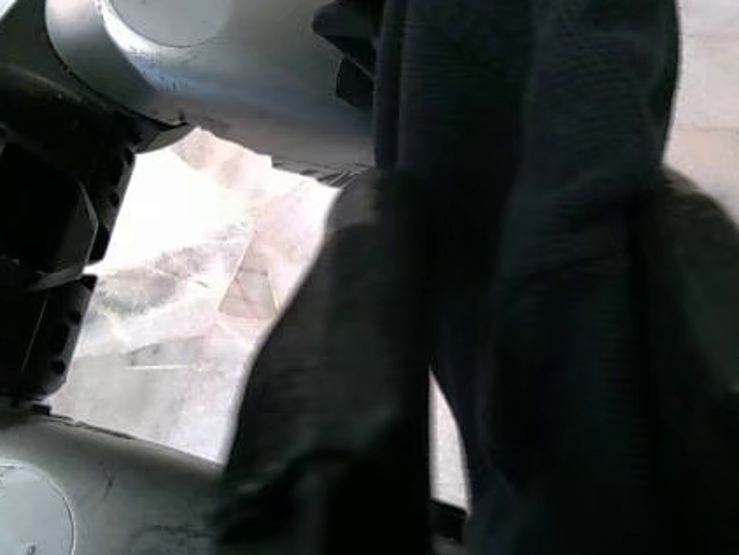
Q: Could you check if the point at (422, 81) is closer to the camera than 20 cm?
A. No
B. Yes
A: B
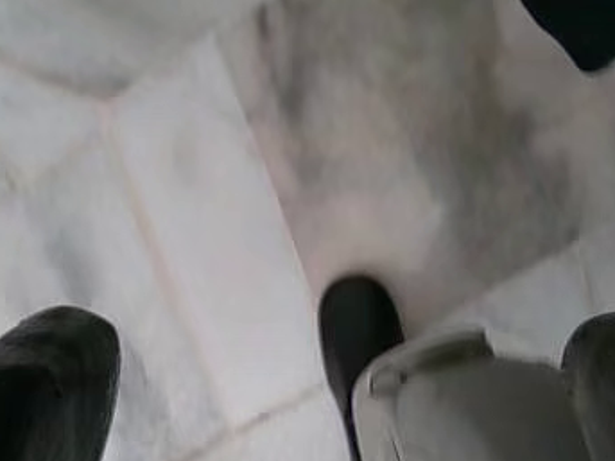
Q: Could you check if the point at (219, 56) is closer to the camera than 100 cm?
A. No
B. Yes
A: B
